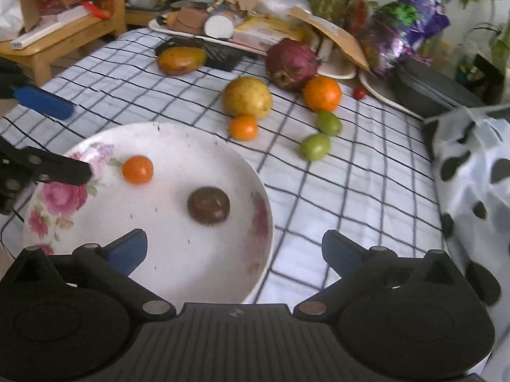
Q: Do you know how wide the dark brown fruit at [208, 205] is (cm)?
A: about 3.5 centimetres
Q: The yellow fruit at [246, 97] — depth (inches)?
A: about 11.3 inches
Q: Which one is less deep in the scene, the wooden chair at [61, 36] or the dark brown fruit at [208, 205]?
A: the dark brown fruit
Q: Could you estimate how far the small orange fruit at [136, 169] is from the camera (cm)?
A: about 22.4 centimetres
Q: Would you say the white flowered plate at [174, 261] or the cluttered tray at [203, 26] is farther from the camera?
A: the cluttered tray
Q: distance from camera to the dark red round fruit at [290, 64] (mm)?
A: about 335 millimetres
